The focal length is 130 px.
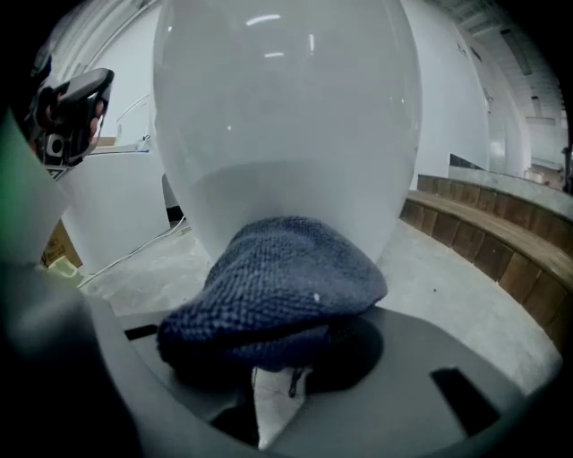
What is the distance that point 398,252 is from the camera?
0.289 m

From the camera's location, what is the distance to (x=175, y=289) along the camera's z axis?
226 millimetres

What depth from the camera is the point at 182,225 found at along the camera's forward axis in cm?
59.8

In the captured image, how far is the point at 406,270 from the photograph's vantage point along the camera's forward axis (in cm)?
22.9

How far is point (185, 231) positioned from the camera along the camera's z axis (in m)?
0.528

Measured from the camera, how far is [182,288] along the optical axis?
9.06 inches

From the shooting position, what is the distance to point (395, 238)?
352 millimetres

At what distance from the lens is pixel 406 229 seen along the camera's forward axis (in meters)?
0.398
